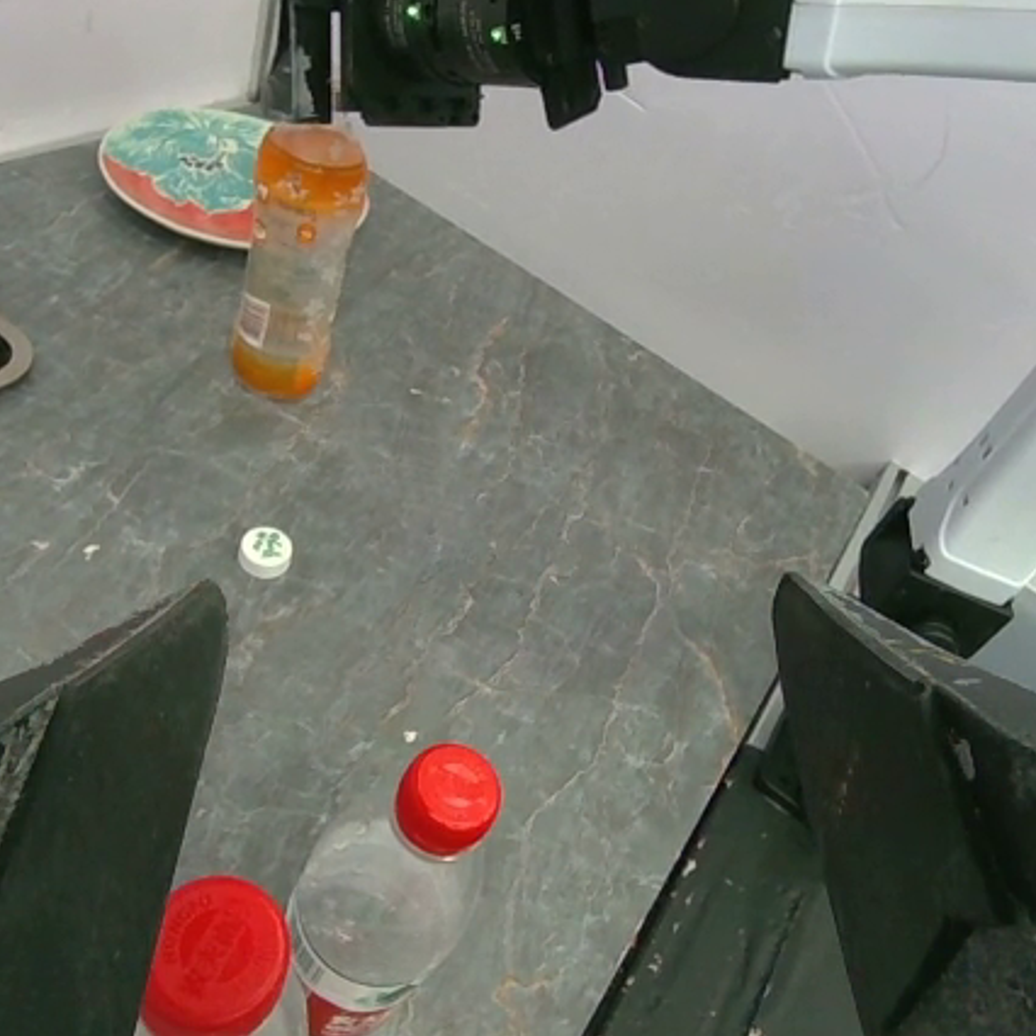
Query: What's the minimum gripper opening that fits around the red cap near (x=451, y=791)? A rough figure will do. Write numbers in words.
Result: Thirty-one millimetres.
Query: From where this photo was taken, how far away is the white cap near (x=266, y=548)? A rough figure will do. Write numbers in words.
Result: Five hundred fifty millimetres.
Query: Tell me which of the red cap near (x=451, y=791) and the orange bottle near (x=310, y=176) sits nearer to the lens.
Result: The red cap.
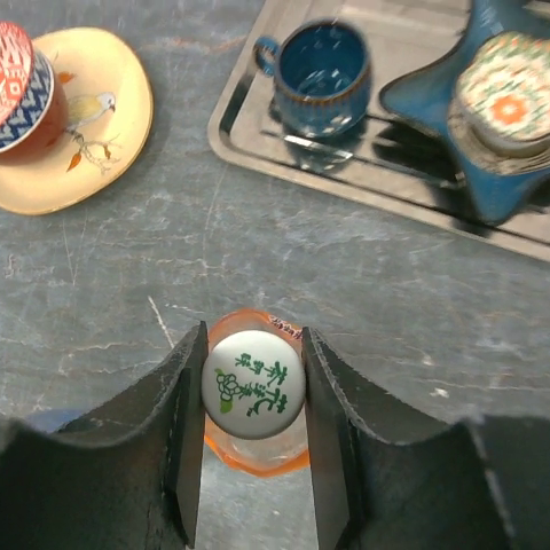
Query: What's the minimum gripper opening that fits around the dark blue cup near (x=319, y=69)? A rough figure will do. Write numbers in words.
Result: Seventy-eight millimetres.
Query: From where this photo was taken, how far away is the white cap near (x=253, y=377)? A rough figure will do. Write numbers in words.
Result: One hundred twenty-two millimetres.
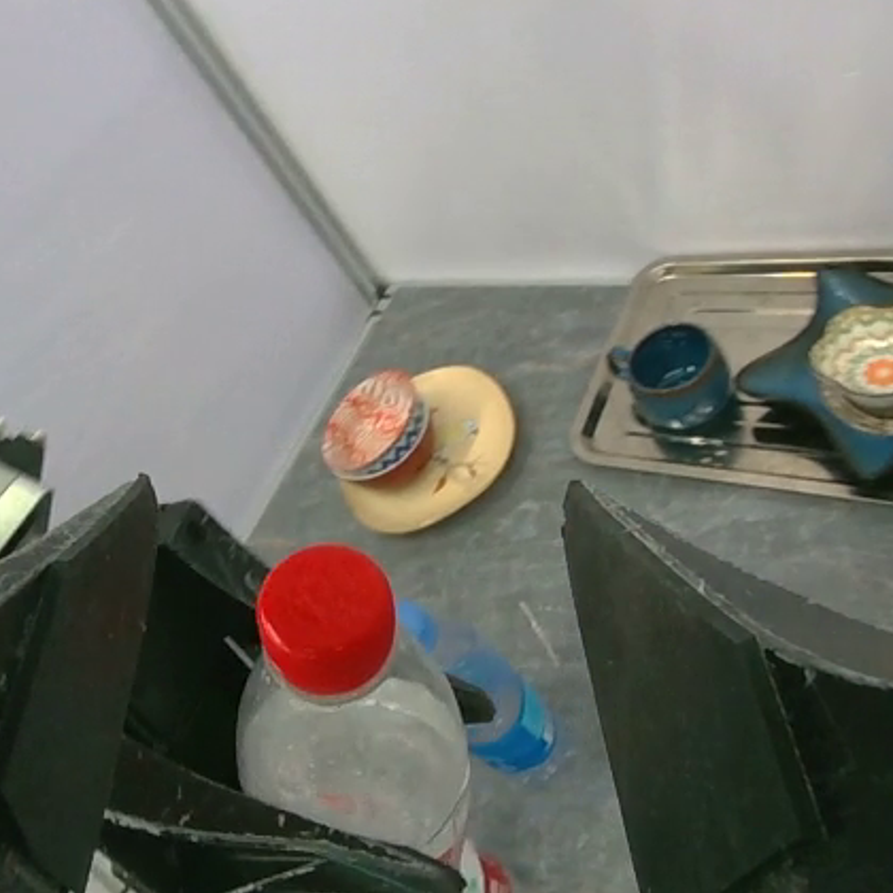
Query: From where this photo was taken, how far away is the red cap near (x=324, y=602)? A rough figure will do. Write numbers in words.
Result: One hundred ninety millimetres.
